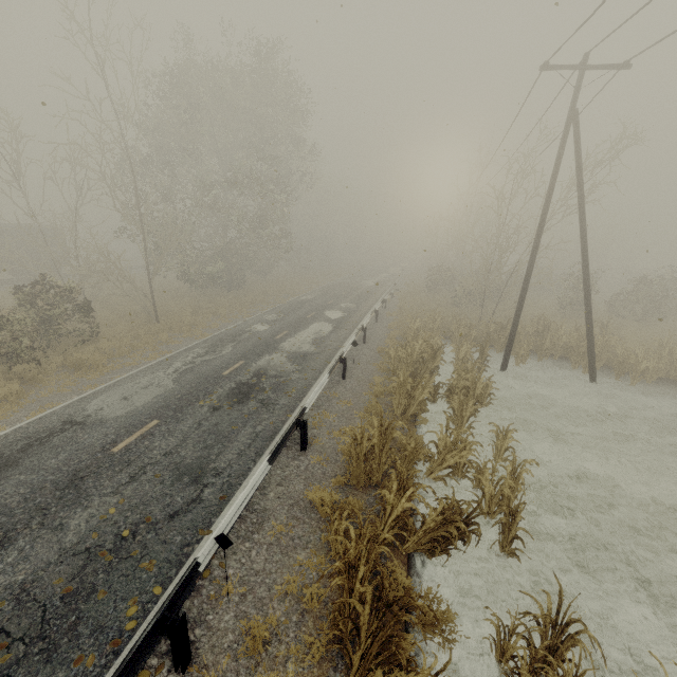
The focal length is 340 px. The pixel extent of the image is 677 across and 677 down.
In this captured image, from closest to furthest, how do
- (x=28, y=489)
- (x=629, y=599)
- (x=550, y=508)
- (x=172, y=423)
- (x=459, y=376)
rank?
(x=629, y=599), (x=28, y=489), (x=550, y=508), (x=172, y=423), (x=459, y=376)

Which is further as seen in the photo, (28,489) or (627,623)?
(28,489)

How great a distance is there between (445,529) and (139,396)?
33.4ft

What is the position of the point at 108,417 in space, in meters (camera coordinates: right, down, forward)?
(-6.79, 2.33, 9.99)

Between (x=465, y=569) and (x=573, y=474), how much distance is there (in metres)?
5.03

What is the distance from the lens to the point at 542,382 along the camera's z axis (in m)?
15.3

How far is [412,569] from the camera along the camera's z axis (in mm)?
6348

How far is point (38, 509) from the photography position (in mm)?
6664

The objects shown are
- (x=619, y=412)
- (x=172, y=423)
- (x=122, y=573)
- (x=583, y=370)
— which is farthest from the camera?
(x=583, y=370)

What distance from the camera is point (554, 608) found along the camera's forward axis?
6078mm

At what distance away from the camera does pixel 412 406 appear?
11.4m

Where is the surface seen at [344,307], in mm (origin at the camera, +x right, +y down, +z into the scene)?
(454, -2433, 26391)

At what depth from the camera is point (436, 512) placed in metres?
6.27

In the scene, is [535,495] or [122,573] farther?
[535,495]

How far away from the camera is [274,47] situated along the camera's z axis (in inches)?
906

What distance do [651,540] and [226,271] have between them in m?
30.9

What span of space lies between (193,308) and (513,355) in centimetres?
2079

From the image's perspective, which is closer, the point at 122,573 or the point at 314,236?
the point at 122,573

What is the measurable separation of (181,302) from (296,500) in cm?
2317

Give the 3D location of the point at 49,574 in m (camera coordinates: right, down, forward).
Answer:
(-4.66, 3.81, 5.46)

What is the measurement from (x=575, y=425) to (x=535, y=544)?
6.33 metres

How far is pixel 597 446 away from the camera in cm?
1080

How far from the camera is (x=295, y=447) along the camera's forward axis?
9305 mm
